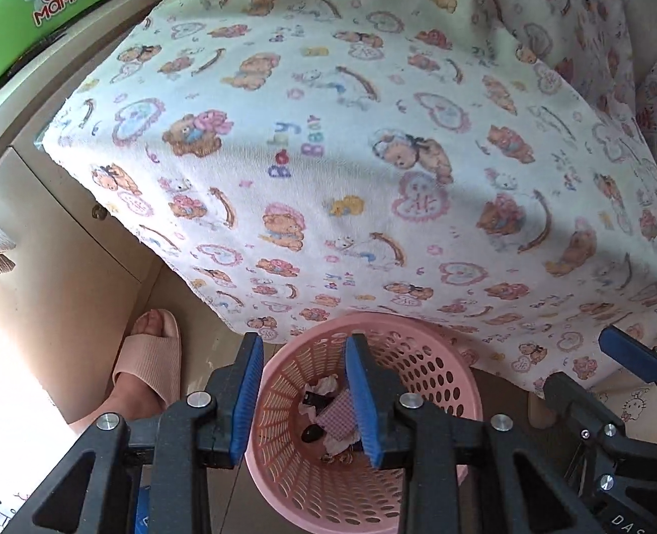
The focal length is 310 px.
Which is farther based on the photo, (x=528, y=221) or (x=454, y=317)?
(x=454, y=317)

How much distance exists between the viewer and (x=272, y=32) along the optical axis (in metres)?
0.18

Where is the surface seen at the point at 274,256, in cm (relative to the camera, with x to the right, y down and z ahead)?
(-3.6, -0.7, 20.7)

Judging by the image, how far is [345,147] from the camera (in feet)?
0.41

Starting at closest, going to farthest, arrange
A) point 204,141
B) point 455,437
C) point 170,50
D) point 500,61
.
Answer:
point 455,437 → point 204,141 → point 170,50 → point 500,61

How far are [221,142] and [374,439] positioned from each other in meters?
0.13

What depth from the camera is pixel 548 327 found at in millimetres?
250

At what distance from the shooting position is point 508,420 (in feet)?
0.21

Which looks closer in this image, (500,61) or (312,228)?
(312,228)

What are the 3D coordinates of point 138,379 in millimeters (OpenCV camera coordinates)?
(-276, 169, 372)

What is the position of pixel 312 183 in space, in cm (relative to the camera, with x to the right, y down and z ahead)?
(-0.7, -3.6, 13.1)

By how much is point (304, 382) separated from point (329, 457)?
0.14 meters

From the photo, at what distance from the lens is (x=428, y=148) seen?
0.13m

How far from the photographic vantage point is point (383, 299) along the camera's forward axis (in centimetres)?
25.6

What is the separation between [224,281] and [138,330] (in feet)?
0.93

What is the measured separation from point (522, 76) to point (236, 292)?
13.13 inches

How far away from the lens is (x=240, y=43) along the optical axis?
0.17 metres

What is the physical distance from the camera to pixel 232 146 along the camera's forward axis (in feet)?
0.40

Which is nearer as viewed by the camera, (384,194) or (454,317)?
(384,194)

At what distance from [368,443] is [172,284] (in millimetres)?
524

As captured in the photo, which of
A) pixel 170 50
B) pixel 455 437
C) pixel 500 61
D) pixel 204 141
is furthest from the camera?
pixel 500 61

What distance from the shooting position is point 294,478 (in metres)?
0.30

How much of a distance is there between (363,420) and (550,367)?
0.33 meters
